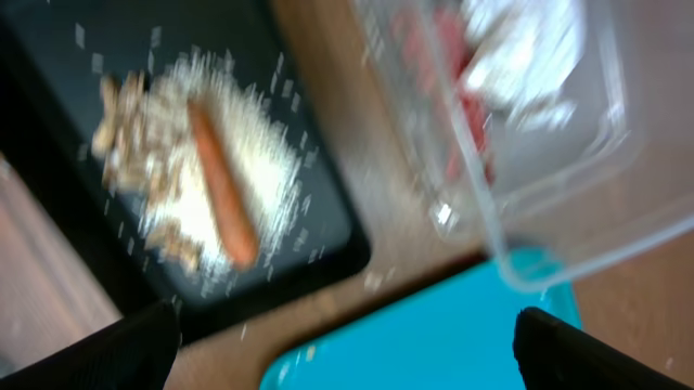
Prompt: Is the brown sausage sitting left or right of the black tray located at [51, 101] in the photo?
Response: right

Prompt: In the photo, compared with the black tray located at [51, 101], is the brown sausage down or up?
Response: down

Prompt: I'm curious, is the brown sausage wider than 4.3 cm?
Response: no

